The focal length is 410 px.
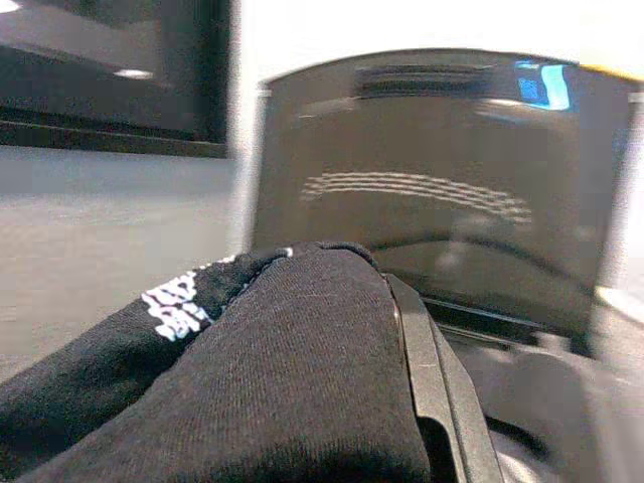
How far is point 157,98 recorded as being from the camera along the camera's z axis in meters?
0.644

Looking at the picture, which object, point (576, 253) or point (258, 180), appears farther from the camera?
point (258, 180)

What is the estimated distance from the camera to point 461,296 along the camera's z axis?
1.543ft

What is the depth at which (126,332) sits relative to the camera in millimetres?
87

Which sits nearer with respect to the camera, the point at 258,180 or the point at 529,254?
the point at 529,254

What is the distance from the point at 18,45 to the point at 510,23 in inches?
24.74

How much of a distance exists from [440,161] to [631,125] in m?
0.178

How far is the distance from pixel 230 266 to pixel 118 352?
32 mm

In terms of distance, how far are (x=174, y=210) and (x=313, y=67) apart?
0.318m

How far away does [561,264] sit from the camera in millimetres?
414

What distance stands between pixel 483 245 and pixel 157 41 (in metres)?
0.572

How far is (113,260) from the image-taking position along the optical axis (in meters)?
0.573

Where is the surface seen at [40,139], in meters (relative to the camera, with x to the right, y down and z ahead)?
(-0.324, -0.110, 0.462)

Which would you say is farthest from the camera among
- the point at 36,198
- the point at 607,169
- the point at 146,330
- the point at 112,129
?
the point at 112,129

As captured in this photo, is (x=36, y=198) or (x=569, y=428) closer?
(x=569, y=428)

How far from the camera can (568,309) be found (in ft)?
1.353

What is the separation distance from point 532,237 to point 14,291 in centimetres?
58.3

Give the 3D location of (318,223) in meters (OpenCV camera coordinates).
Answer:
(-0.006, -0.015, 0.542)

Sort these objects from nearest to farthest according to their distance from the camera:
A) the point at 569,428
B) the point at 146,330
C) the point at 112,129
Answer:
the point at 146,330
the point at 569,428
the point at 112,129

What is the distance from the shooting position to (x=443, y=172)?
0.464 m

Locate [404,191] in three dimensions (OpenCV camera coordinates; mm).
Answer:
(98, -52, 489)

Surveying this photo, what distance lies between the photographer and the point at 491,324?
0.439m

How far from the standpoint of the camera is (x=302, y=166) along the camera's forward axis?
540mm
